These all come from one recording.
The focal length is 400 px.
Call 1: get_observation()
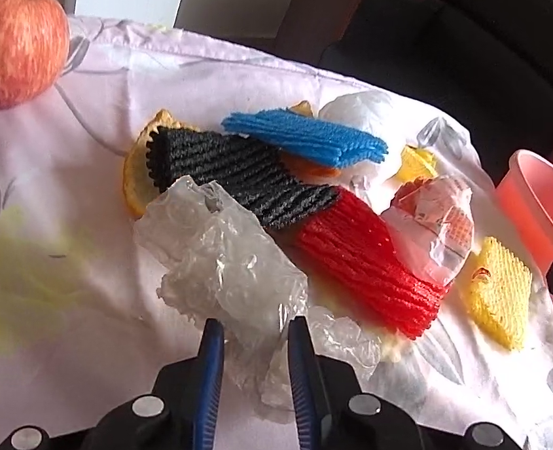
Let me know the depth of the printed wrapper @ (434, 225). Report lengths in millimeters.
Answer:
198 mm
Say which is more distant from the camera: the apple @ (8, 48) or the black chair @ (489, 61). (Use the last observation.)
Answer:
The black chair
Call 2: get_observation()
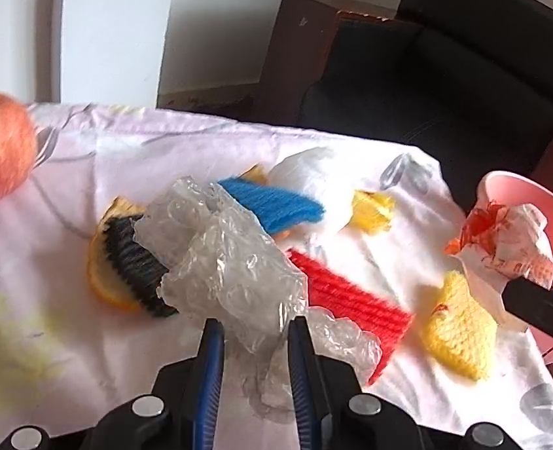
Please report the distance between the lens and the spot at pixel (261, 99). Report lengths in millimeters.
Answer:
1092 mm
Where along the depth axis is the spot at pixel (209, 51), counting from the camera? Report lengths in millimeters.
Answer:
1313 mm
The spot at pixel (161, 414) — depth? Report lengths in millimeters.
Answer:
74 mm
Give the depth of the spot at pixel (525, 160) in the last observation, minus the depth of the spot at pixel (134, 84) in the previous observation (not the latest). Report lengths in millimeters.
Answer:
733 mm
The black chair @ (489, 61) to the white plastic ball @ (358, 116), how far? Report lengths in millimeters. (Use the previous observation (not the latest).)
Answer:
1074 mm
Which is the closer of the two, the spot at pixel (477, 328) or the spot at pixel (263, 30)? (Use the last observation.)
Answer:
The spot at pixel (477, 328)
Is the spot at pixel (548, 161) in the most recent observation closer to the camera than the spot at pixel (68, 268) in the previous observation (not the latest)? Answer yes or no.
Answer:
No
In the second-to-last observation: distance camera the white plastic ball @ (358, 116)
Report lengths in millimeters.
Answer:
249 mm
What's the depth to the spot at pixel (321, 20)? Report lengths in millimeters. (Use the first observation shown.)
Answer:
898 mm
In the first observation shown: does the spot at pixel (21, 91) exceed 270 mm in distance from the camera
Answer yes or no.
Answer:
No
